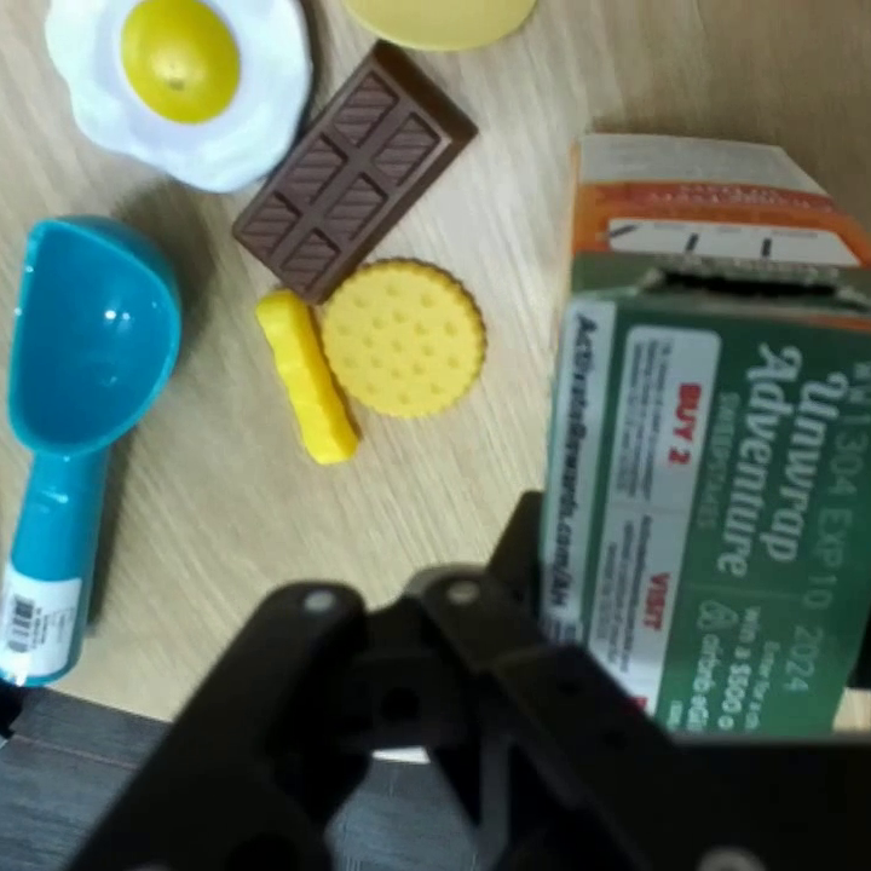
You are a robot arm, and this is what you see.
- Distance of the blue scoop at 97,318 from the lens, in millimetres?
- 249 mm, roughly.
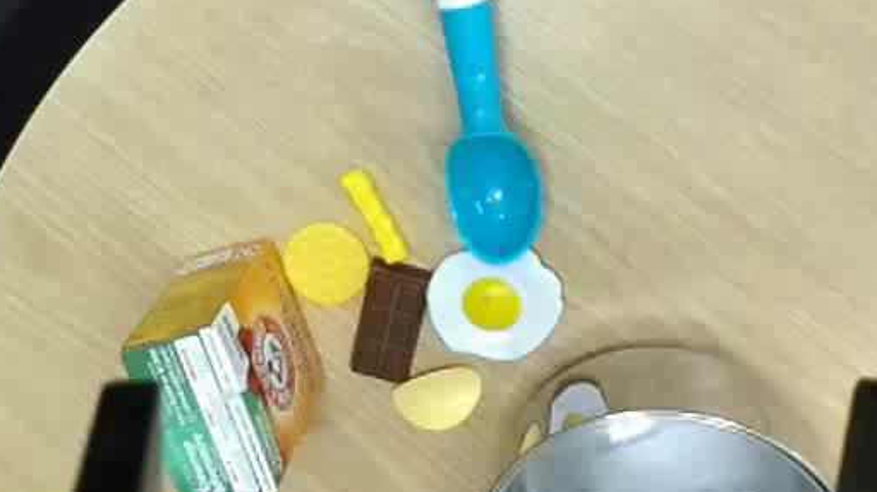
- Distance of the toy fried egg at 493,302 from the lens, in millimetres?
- 656 mm, roughly.
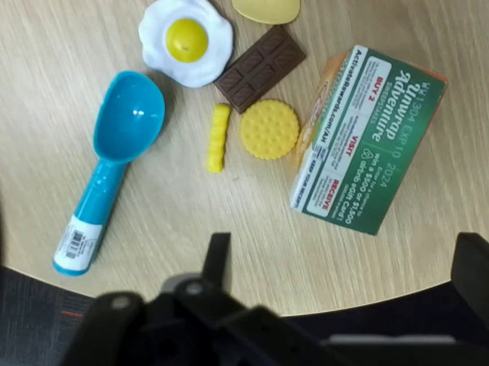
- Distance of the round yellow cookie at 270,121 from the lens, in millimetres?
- 322 mm, roughly.
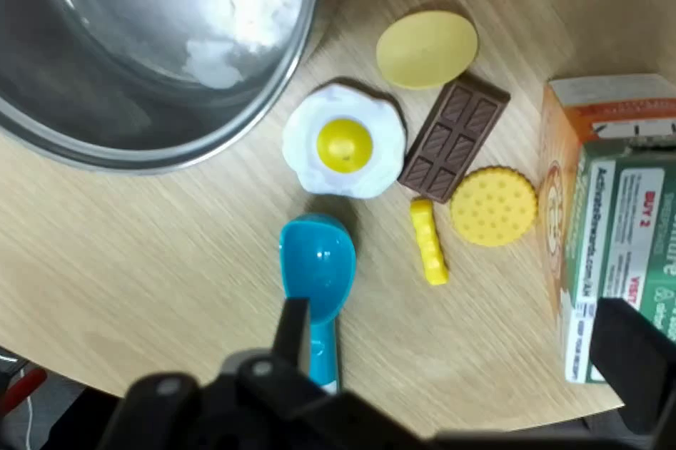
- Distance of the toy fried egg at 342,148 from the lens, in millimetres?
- 284 mm, roughly.
